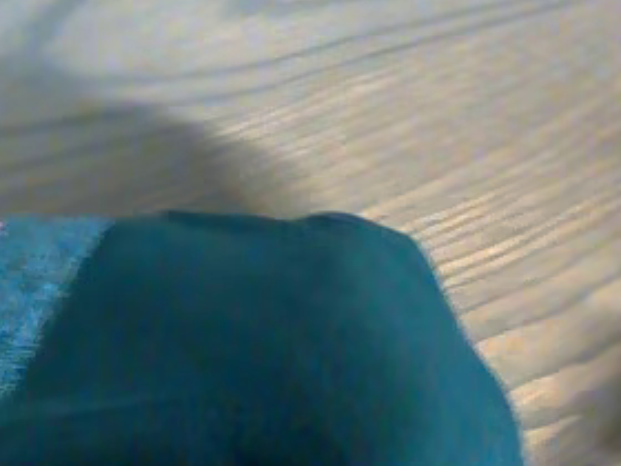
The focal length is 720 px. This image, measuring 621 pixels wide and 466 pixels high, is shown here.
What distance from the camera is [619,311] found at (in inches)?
13.91

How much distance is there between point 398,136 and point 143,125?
0.394ft

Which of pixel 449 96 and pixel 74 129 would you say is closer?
pixel 74 129

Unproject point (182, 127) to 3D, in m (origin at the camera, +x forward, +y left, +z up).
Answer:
(0.323, 0.057, 0.046)

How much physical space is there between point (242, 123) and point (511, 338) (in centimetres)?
15.7

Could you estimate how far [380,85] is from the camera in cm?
36.0

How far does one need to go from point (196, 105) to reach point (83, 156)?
56mm

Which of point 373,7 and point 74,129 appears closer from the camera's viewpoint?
point 74,129

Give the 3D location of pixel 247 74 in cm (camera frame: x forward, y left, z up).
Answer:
(34.2, 3.0, 7.3)

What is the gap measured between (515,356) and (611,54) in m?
0.188

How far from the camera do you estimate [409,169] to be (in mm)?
348

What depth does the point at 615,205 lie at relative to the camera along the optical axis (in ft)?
1.229

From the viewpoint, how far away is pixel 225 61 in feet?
1.118

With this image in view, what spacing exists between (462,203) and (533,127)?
0.207 feet

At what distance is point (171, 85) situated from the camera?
329mm

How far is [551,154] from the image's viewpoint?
14.75 inches

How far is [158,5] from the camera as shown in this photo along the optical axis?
0.341 meters

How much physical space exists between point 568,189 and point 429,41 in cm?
10.3

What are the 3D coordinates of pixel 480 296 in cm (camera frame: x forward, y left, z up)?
(33.5, -7.8, -3.0)

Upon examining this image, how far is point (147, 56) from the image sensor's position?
330 millimetres
